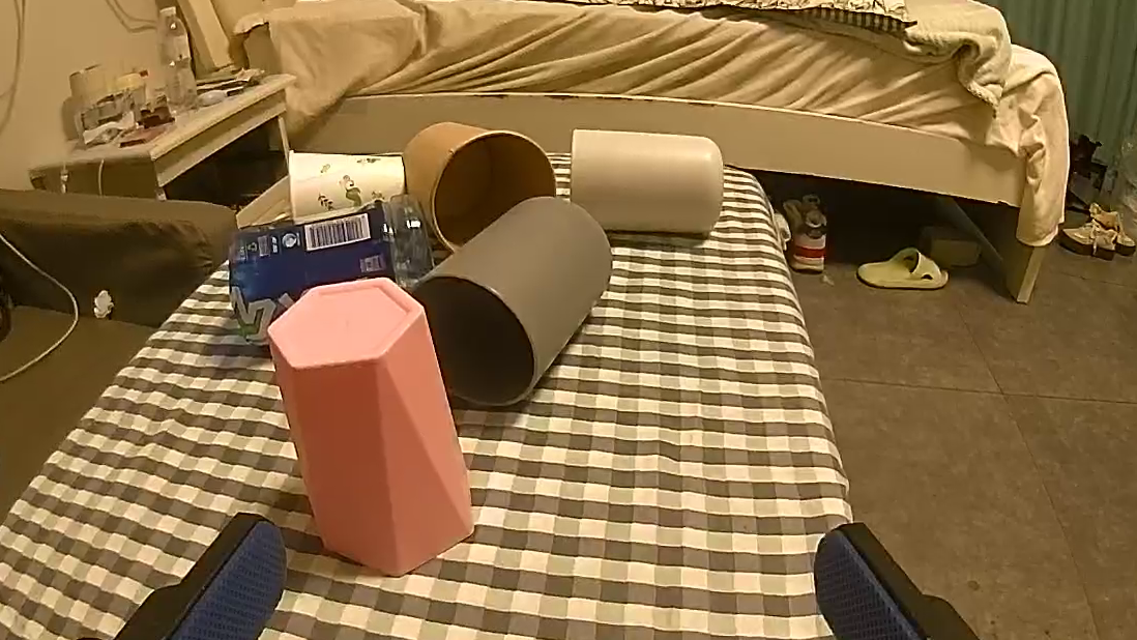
<question>Before I do anything, I need to know how wide the white cup @ (645, 181) is. Answer in millimetres.</question>
<answer>68 millimetres</answer>
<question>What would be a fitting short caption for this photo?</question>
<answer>Assorted containers on a checkered cloth</answer>
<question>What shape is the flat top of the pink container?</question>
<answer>A hexagon</answer>
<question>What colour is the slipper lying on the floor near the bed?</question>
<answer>The slipper is a pale yellow-green.</answer>
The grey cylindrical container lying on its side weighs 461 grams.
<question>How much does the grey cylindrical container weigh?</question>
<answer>461 grams</answer>
